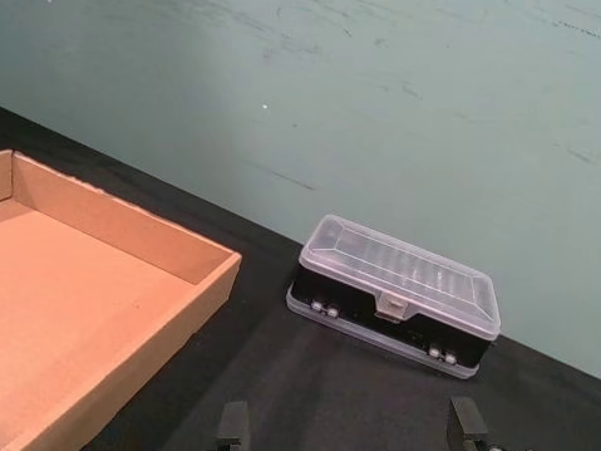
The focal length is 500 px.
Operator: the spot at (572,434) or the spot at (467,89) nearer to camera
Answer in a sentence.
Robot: Of the two, the spot at (572,434) and the spot at (467,89), the one nearest the camera is the spot at (572,434).
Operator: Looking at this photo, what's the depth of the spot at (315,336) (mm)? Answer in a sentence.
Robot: Relative to the camera, the spot at (315,336) sits at a depth of 355 mm.
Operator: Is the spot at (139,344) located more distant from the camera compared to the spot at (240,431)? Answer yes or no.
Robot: Yes.
